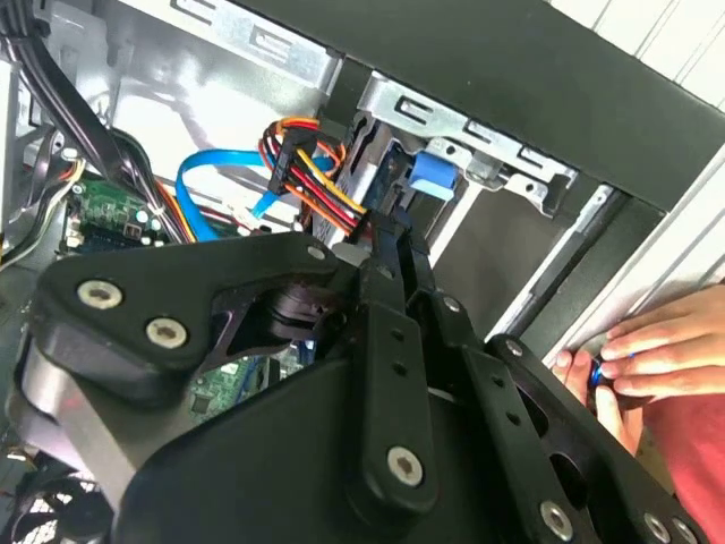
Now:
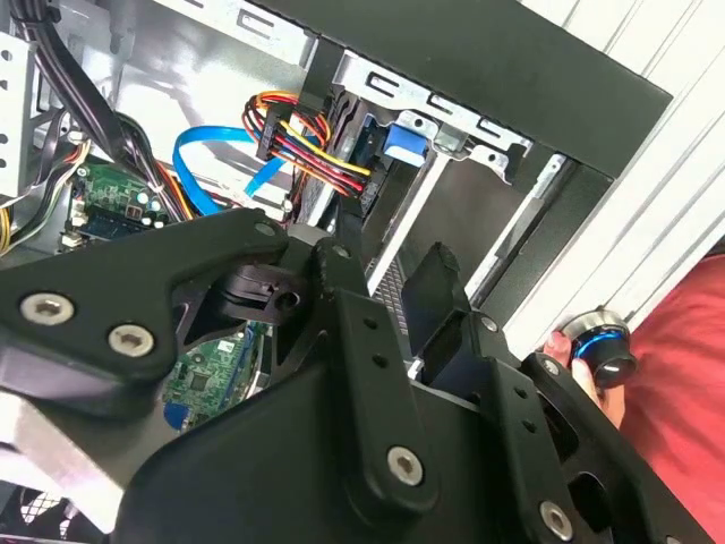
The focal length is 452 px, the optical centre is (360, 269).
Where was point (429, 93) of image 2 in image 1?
[466, 120]
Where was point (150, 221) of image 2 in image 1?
[149, 240]
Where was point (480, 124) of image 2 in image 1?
[521, 153]
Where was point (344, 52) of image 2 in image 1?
[372, 74]
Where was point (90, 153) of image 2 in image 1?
[85, 169]
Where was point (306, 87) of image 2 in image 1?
[327, 113]
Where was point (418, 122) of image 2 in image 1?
[450, 150]
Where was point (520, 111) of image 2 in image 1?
[567, 140]
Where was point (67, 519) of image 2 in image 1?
out of view
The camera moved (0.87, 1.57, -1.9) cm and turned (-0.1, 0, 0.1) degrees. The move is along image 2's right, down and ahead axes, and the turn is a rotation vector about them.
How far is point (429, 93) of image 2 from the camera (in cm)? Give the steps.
Match in image 1: (466, 120)
Lens distortion: small
Corrected for the turn = (466, 120) rotated by (0.1, 0, -0.1) degrees = (466, 119)
Parallax in x = 466 − 429 = 37 px
Pixels from centre = 466 − 360 = 106 px
Depth = (focal length × move right − pixels from centre × move ahead) / parallax = (452 × 0.87 − 106 × (-1.9)) / 37 = (393.24 − (-201.4)) / 37 = 594.64 / 37 = 16.1 cm
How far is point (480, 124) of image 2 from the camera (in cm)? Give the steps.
Match in image 1: (521, 153)
Lens distortion: small
Corrected for the turn = (521, 153) rotated by (0.1, 0, -0.1) degrees = (521, 152)
Parallax in x = 521 − 480 = 41 px
Pixels from centre = 521 − 360 = 161 px
Depth = (focal length × move right − pixels from centre × move ahead) / parallax = (452 × 0.87 − 161 × (-1.9)) / 41 = (393.24 − (-305.9)) / 41 = 699.14 / 41 = 17.1 cm
